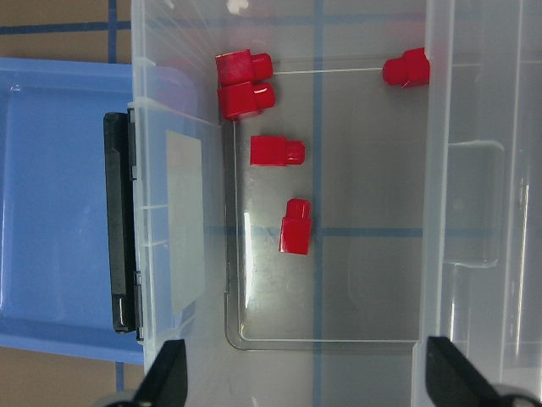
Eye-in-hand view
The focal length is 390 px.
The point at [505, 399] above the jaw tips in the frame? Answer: no
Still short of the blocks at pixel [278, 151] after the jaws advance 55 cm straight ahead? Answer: no
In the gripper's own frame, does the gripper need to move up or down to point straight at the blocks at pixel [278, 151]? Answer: up
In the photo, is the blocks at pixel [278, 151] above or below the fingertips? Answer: above
